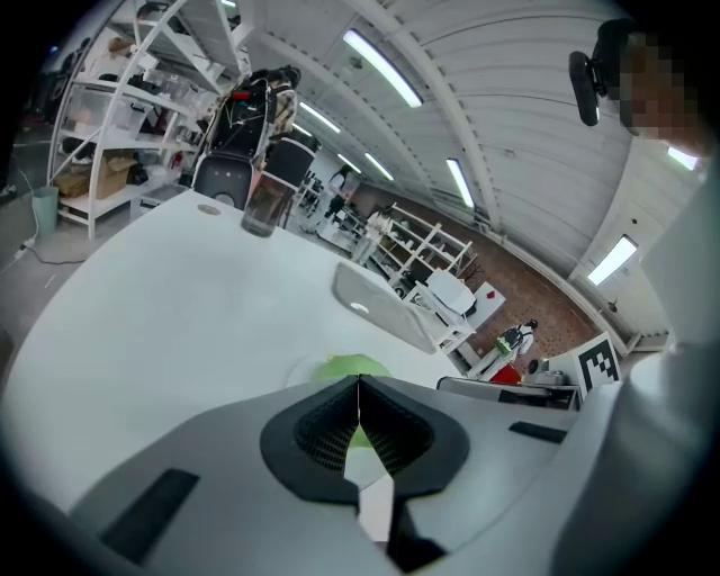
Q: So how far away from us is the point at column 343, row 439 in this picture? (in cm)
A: 8.6 centimeters
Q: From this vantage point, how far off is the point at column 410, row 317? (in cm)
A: 57.6 centimeters
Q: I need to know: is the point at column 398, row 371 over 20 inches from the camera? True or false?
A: false
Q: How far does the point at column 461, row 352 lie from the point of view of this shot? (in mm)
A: 3056 millimeters
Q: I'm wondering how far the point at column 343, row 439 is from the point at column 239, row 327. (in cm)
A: 15.9 centimeters
